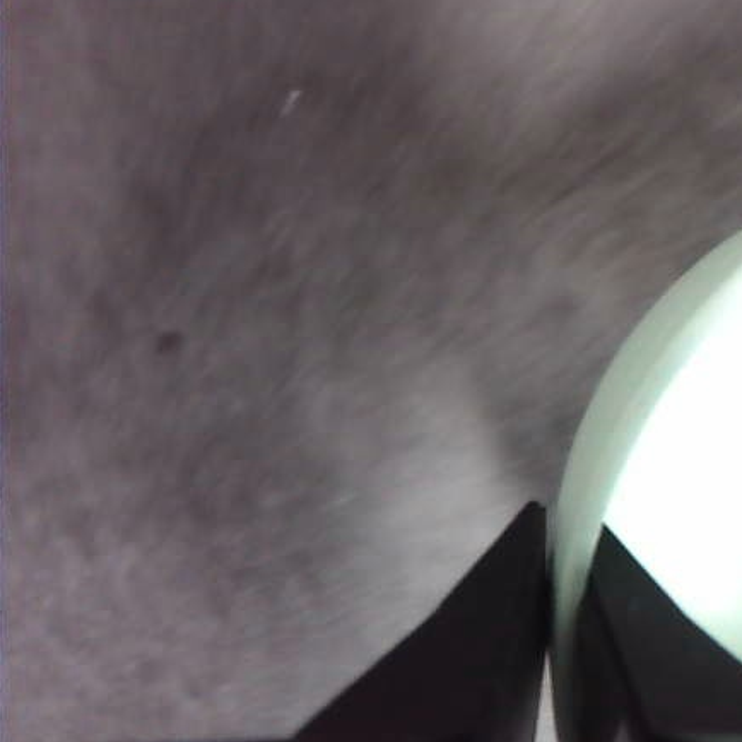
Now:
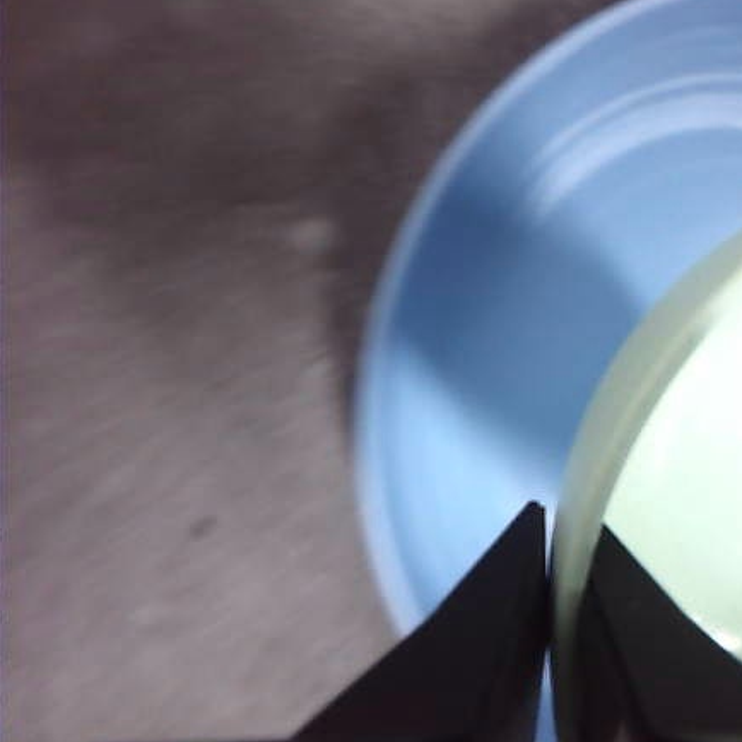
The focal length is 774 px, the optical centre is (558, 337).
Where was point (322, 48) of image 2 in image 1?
out of view
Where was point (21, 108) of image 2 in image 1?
out of view
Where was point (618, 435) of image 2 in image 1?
moved
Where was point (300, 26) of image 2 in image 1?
out of view
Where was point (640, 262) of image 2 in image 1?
out of view
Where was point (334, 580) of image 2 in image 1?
out of view
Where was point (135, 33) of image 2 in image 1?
out of view
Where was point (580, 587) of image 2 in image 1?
on the gripper
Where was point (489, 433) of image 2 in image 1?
out of view
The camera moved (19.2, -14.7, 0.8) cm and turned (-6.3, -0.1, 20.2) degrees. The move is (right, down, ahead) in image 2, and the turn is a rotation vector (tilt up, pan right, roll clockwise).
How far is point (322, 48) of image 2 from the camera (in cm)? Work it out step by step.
Match in image 1: out of view, so can't triangulate
Depth ≈ 17.8 cm
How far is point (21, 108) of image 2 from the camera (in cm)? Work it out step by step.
Match in image 1: out of view, so can't triangulate
Depth ≈ 16.1 cm
